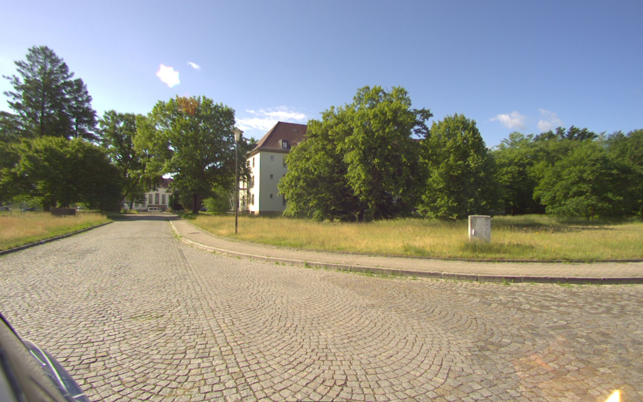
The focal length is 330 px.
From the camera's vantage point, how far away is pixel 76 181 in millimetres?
48548

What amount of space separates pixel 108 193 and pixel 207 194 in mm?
13765

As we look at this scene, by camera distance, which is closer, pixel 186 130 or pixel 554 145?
pixel 186 130

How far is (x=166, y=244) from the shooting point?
1553cm

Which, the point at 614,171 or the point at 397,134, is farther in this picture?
the point at 614,171

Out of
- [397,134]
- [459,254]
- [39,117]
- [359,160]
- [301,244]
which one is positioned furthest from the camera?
[39,117]

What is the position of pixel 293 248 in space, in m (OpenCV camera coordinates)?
(-0.83, 1.73, 12.19)

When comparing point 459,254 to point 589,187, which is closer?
point 459,254

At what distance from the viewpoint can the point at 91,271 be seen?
8233mm

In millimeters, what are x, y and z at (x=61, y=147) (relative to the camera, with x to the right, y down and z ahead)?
(-35788, -7135, 46895)

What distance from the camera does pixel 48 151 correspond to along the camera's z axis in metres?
44.2

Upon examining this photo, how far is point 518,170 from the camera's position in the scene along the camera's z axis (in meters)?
56.2

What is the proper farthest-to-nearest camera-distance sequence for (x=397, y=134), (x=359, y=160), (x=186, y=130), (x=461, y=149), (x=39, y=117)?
(x=39, y=117) > (x=186, y=130) > (x=461, y=149) > (x=397, y=134) > (x=359, y=160)

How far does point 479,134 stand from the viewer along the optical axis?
123ft

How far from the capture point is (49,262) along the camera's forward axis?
31.4 ft

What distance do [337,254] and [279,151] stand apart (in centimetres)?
5318

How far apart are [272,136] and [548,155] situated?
57.0 meters

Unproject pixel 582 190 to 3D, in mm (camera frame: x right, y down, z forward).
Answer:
(30772, -1053, 38659)

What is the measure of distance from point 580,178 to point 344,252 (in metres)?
46.9

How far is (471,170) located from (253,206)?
40381 millimetres

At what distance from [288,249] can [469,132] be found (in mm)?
32903

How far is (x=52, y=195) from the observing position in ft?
159

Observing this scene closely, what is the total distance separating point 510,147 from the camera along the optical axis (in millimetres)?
71539
